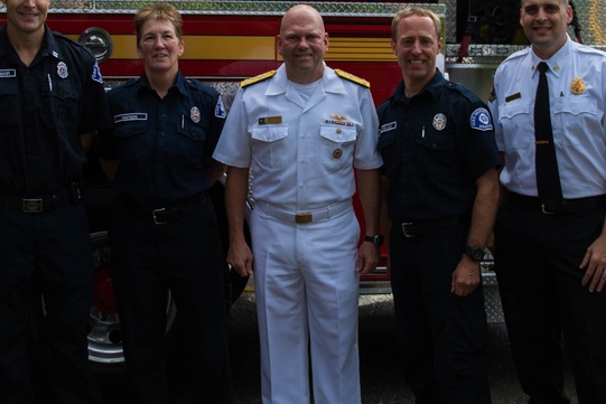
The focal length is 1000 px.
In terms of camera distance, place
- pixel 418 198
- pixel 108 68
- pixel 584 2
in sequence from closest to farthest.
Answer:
1. pixel 418 198
2. pixel 108 68
3. pixel 584 2

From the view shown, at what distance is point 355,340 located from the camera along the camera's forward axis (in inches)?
154

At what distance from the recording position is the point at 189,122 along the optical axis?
3894mm

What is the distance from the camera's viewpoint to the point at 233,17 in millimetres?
4309

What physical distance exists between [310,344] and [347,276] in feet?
1.04

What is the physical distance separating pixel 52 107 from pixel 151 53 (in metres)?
0.42

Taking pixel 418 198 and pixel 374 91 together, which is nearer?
pixel 418 198

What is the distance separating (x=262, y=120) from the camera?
12.4 ft

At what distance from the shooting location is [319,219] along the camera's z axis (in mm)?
3774

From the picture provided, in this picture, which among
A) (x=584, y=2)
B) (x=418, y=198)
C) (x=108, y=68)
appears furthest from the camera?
(x=584, y=2)

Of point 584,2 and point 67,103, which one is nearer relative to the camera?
point 67,103

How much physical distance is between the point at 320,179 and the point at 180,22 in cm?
87

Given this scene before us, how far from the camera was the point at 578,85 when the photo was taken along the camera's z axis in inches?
136

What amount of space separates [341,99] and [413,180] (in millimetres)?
435

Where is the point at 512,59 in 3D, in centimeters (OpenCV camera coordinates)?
(79, -54, 373)

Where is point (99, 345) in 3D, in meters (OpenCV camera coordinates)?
(-0.91, 0.64, 4.60)

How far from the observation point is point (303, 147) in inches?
147

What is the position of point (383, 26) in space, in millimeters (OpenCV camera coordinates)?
(355, -775, 4372)

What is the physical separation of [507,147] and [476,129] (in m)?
0.17

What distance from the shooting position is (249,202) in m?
4.36

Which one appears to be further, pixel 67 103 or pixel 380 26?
pixel 380 26

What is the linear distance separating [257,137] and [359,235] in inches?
21.7

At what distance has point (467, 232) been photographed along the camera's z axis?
364 cm
